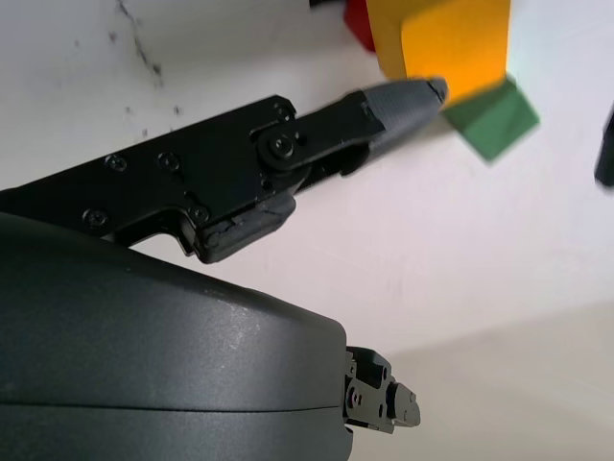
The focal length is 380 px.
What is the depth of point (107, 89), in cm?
23.9
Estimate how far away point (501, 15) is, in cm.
14.7
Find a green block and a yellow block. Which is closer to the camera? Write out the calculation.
Green block: pixel (495, 117), depth ≈ 24.9 cm
Yellow block: pixel (453, 40), depth ≈ 15.0 cm
Comparison: 15.0 < 24.9
Answer: yellow block
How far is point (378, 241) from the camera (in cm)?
40.6
